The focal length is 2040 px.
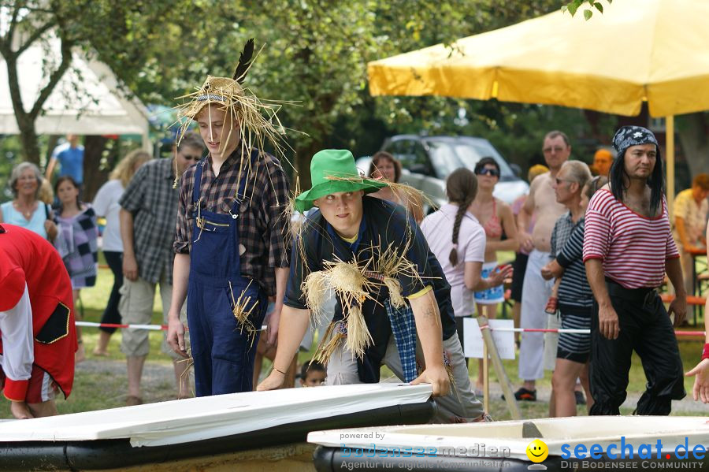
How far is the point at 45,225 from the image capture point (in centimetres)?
1892

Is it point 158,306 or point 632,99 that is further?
point 158,306

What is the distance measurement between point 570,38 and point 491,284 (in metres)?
4.83

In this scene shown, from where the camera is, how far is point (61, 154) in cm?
4000

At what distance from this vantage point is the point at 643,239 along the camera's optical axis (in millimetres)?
11766

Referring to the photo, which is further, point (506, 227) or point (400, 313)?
point (506, 227)

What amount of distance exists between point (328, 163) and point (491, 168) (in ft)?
25.9

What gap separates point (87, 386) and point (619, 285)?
7252mm

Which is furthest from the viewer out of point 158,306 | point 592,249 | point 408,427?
point 158,306

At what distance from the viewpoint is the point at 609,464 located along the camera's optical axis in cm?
667

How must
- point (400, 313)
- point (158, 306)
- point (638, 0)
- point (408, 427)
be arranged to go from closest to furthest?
point (408, 427)
point (400, 313)
point (638, 0)
point (158, 306)

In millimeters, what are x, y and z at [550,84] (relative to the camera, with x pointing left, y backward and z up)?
(-1772, -18422, 1369)

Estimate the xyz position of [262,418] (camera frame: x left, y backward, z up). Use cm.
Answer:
(38, -840, -75)

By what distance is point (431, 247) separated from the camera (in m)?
14.6

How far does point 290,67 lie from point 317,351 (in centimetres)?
1515

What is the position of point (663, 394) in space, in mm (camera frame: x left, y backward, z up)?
(-1792, -11797, -918)

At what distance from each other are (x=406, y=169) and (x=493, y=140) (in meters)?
24.7

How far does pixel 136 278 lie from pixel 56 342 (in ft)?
16.5

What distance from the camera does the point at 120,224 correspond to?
1555cm

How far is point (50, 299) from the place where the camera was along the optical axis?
35.1 feet

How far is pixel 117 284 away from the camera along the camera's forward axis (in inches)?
796

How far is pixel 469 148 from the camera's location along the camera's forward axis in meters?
39.5

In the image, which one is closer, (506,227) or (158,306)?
(506,227)
